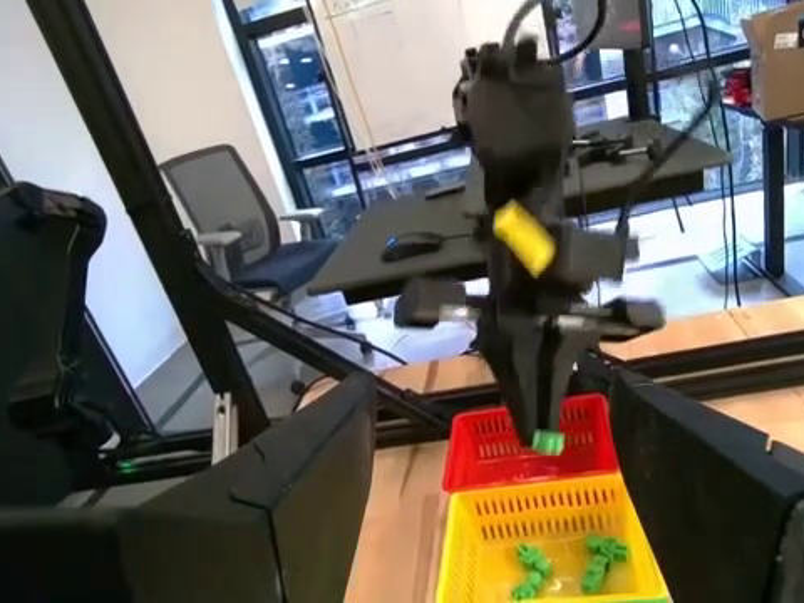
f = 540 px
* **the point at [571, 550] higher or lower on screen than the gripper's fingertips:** lower
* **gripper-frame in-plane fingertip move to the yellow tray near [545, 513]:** right 2.7 in / down 10.6 in
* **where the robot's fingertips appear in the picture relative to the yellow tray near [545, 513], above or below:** above
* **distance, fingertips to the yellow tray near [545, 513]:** 15.1 in
